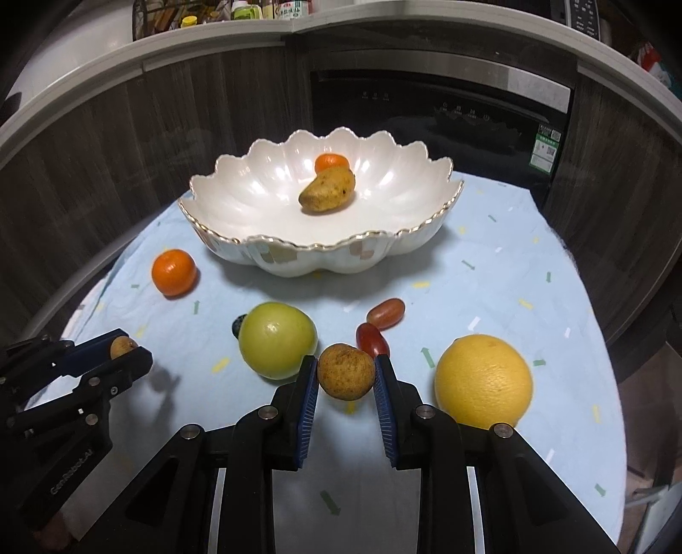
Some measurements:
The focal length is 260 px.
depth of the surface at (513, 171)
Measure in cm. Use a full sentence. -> The camera sees the surface at (513, 171) at a depth of 37.3 cm.
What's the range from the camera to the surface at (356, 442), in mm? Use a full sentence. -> Along the camera's viewing axis, the surface at (356, 442) is 133 mm out.
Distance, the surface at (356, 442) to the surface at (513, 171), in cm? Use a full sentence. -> The real-world distance between the surface at (356, 442) and the surface at (513, 171) is approximately 49.8 cm.
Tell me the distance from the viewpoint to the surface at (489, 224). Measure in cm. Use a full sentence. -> The camera sees the surface at (489, 224) at a depth of 27.5 cm.
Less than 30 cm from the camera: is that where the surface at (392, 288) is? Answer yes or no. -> yes
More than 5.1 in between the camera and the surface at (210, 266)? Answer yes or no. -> yes
